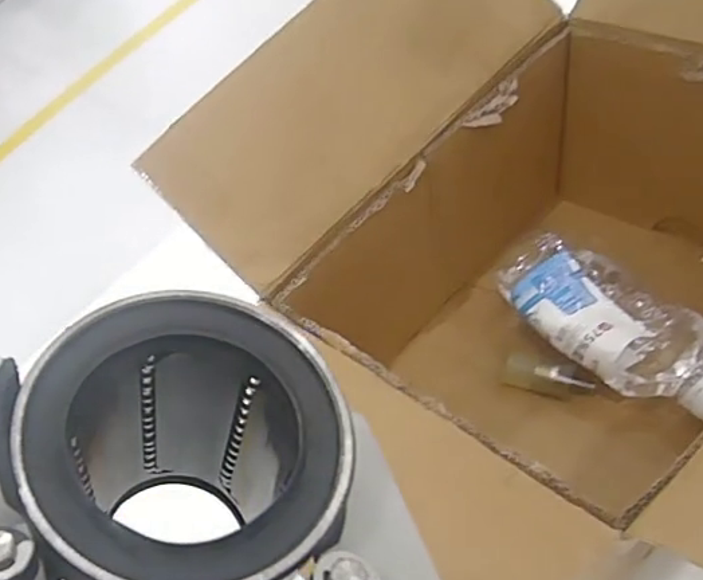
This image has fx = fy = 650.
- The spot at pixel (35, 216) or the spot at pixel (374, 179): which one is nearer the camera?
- The spot at pixel (374, 179).
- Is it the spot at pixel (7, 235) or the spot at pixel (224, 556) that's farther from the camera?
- The spot at pixel (7, 235).
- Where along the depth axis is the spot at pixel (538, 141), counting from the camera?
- Around 56.9cm.
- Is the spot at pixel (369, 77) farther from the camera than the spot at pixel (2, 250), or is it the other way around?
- The spot at pixel (2, 250).
